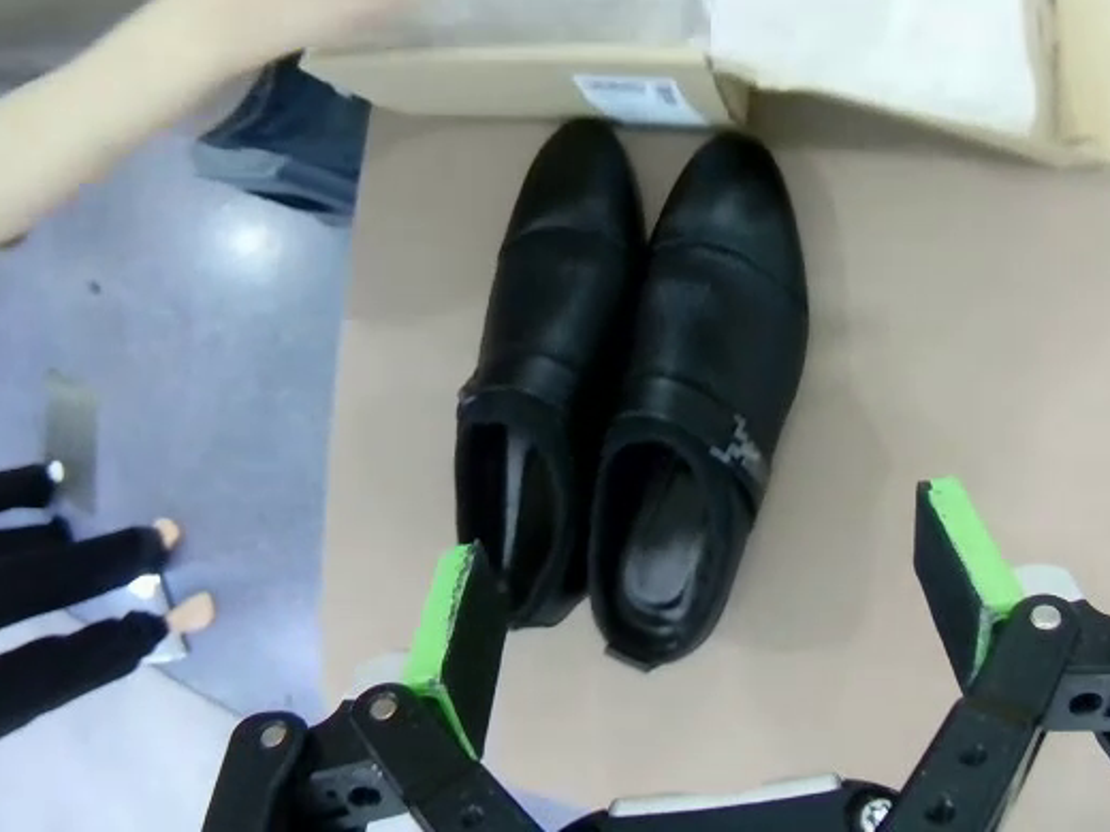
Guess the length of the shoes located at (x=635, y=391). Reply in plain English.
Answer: Taking its longest dimension, the shoes located at (x=635, y=391) measures about 27.0 cm.
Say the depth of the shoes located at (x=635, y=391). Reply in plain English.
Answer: Measured from the camera, the shoes located at (x=635, y=391) is 35.1 cm away.
